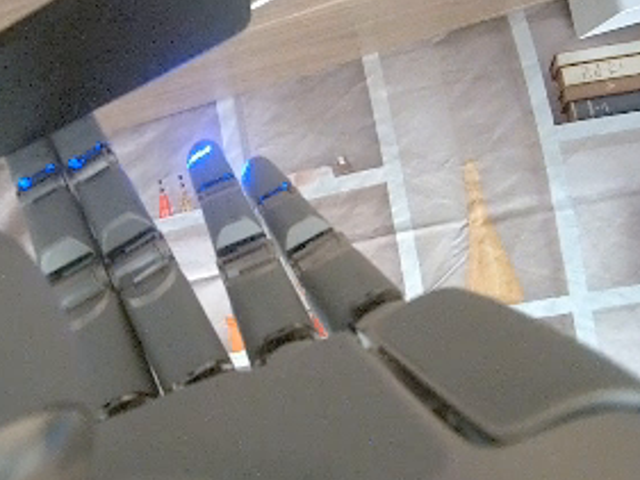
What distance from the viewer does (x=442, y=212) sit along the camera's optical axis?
609 millimetres

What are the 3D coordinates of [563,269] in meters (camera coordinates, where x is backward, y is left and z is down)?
(-0.614, -0.242, 0.030)

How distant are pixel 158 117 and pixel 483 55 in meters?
0.36

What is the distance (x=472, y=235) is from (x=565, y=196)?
0.10m

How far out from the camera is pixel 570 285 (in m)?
0.61

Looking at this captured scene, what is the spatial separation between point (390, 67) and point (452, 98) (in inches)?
2.91

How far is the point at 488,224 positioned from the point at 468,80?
14.7cm

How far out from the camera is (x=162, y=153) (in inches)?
22.58

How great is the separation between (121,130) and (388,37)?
308mm

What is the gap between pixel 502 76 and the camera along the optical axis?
62.4 centimetres

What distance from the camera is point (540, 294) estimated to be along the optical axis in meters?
0.61

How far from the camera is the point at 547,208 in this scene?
2.019 ft

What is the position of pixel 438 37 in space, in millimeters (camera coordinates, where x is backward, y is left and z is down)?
(-623, -121, -206)

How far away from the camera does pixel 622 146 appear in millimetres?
631

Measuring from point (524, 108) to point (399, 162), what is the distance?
0.14 m

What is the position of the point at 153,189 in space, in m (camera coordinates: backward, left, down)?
(-0.570, 0.196, -0.054)

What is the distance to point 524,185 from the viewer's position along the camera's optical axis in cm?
61.5

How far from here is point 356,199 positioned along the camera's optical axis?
0.60m
